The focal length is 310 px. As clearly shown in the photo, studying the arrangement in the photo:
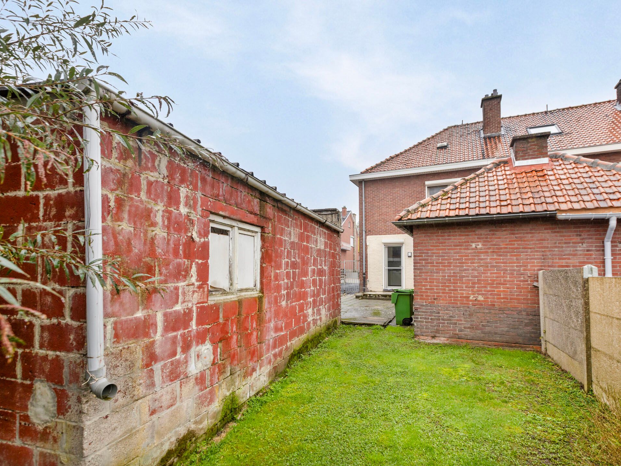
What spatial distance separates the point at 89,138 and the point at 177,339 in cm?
187

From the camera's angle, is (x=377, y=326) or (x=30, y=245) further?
(x=377, y=326)

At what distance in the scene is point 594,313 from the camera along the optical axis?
4.01m

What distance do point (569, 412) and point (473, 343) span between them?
3219 millimetres

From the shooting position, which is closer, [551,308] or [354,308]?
[551,308]

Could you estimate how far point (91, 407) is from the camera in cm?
224

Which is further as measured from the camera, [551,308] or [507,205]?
[507,205]

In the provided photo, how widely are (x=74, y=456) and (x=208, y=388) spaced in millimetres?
1340

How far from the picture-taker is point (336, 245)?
30.0ft

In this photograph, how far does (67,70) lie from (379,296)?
14893mm

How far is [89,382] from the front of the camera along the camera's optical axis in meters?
2.20

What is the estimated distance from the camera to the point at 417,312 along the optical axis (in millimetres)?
7458

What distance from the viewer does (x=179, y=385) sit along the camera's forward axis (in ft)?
10.0

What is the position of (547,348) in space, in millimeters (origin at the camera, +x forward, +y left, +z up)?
(6060, -4764, -2310)

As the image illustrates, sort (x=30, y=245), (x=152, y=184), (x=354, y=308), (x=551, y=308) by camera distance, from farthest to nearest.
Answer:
(x=354, y=308)
(x=551, y=308)
(x=152, y=184)
(x=30, y=245)

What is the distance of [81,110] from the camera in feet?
7.30

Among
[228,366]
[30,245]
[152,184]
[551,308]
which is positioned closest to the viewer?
[30,245]

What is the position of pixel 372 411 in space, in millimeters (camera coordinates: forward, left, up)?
(3940, -795, -2263)

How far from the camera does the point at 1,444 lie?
2421mm

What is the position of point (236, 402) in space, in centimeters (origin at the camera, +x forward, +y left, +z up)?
(393, 91, -211)

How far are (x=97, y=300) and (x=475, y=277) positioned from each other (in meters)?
7.13

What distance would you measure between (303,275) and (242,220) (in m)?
2.60

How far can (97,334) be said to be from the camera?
2.20 m
